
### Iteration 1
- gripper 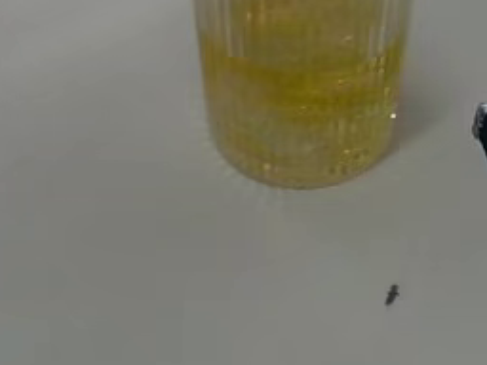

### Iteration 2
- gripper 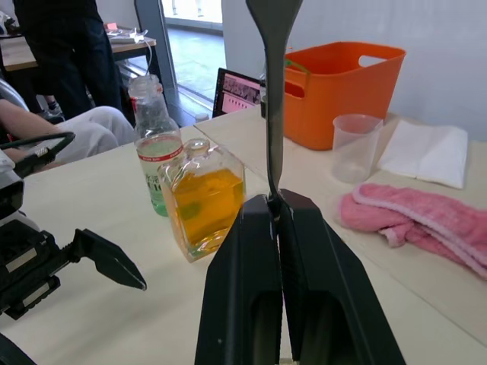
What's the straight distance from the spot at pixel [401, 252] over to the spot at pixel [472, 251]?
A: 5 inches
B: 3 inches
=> B
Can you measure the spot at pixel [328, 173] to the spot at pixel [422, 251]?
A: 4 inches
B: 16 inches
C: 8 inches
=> C
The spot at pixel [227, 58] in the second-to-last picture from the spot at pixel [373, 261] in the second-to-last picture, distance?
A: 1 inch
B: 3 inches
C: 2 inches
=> B
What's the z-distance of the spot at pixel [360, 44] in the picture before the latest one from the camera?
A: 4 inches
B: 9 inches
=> B
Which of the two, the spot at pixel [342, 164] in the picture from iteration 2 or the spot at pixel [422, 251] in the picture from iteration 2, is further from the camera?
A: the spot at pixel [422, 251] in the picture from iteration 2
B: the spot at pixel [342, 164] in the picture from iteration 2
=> B
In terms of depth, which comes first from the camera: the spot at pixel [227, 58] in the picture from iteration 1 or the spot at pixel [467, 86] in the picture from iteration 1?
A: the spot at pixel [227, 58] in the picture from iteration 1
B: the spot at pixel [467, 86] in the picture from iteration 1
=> A
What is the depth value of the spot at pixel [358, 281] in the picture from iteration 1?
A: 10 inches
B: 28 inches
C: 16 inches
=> A
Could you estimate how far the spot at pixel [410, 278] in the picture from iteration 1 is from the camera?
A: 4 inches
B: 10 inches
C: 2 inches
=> B
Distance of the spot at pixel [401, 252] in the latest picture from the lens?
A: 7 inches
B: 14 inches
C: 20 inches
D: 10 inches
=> B
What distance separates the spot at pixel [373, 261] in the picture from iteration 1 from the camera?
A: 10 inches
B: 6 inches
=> A
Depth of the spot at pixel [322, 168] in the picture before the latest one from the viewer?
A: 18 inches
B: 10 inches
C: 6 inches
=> B
